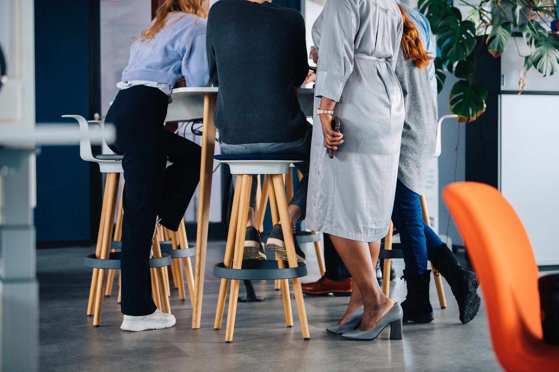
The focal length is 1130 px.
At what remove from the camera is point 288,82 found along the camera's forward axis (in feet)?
13.9

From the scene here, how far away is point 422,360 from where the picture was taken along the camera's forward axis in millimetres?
3691

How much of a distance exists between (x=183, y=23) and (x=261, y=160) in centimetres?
84

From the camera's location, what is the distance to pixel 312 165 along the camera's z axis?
13.4ft

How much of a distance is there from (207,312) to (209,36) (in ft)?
4.74

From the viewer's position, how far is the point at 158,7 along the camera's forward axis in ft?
22.2

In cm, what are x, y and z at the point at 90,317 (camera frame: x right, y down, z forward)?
(-85, 59, 507)

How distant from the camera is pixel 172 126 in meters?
6.14

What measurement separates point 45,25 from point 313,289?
5.15 meters

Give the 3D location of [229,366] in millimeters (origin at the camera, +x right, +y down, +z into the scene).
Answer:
(-159, 572, 3568)

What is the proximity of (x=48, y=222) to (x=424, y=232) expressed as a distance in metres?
6.07

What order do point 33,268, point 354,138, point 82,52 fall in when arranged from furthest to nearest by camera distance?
point 82,52
point 354,138
point 33,268

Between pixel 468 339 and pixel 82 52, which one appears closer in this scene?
pixel 468 339

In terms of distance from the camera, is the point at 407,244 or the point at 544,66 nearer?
the point at 407,244

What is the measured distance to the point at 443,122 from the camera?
9.16 meters

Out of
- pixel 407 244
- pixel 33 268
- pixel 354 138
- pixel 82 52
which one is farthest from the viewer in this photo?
pixel 82 52

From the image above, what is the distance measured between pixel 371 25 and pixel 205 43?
0.94 meters

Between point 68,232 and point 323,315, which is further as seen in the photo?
point 68,232

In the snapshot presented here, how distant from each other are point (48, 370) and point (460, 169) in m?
5.44

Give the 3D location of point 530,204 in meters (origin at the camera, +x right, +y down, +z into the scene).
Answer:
(1.64, 0.12, 7.39)

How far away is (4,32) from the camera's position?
64.3 inches

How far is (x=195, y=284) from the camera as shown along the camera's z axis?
4.61 meters

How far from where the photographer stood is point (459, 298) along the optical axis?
447 centimetres
